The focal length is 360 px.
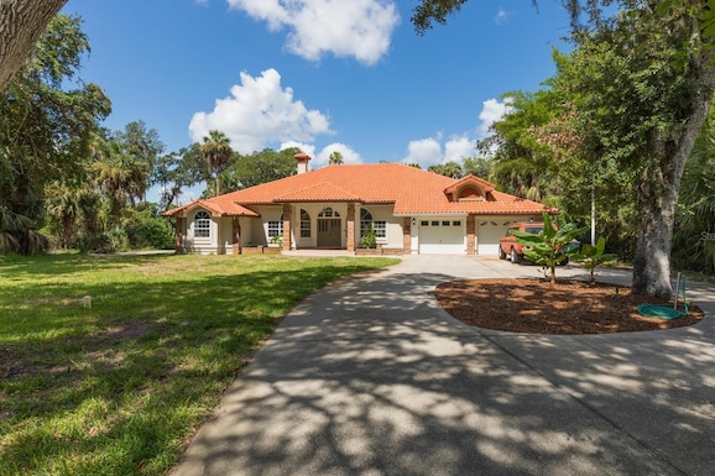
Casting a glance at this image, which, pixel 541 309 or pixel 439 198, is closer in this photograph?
pixel 541 309

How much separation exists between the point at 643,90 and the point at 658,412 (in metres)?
6.66

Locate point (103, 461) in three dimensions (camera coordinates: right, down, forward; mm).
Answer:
(-1694, 1491, 2373)

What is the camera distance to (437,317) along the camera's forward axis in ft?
20.8

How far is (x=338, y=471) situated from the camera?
7.64 ft

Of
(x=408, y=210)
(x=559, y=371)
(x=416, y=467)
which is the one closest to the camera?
(x=416, y=467)

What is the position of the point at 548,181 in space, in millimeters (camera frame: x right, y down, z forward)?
(13042, -3890, 24449)

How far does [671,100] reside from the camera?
7021mm

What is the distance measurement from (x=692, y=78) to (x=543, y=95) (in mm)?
20678

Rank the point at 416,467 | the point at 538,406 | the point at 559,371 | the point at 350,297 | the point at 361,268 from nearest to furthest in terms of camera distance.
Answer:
1. the point at 416,467
2. the point at 538,406
3. the point at 559,371
4. the point at 350,297
5. the point at 361,268

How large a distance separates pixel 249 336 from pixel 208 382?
4.94 ft

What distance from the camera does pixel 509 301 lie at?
7636 mm

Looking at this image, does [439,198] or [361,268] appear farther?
[439,198]

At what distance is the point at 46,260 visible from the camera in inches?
709

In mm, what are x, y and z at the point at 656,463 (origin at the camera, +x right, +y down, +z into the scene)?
(1981, 1494, 2393)

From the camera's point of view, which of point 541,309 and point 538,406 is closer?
point 538,406

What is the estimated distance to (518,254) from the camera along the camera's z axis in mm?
16469

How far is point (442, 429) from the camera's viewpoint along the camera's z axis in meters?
2.80

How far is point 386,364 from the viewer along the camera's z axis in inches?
164

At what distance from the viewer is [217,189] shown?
3953 cm

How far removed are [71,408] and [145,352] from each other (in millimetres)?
1377

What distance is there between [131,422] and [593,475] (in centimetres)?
334

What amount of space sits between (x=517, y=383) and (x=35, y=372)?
517 cm
